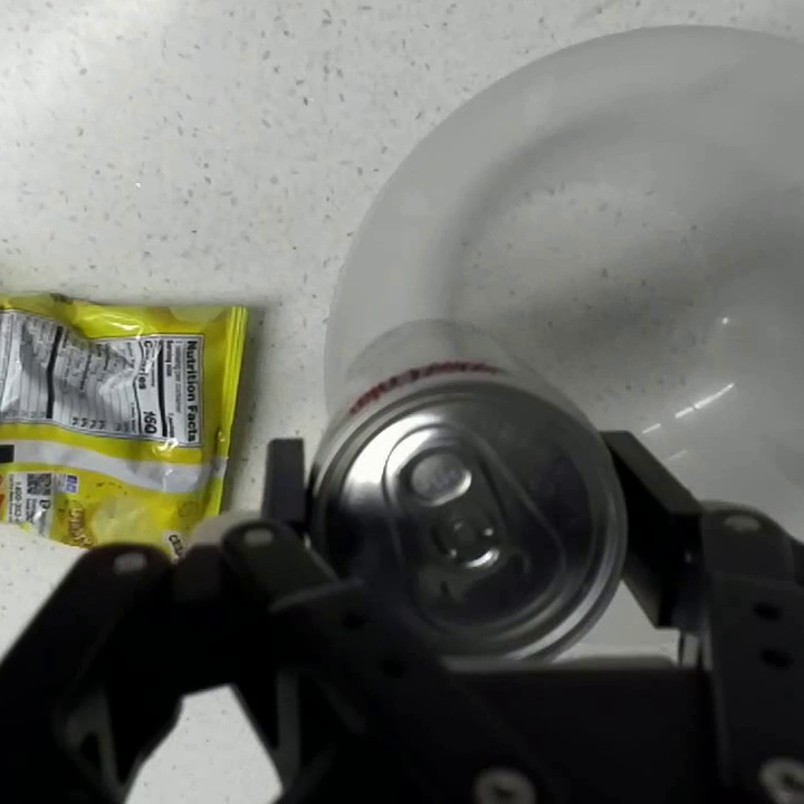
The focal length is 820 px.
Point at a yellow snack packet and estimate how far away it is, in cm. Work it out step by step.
Location: (60, 413)
Edge pixels: (24, 527), (55, 293)
Span in the image = √((55 - 24)² + (527 - 293)²) = 236 px
Actual span ≈ 9.9 cm
Depth = focal length × actual span / span in the image = 820 × 9.9 / 236 = 34.4 cm
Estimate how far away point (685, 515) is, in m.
0.131
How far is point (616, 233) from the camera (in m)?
0.327
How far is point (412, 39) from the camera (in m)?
0.313
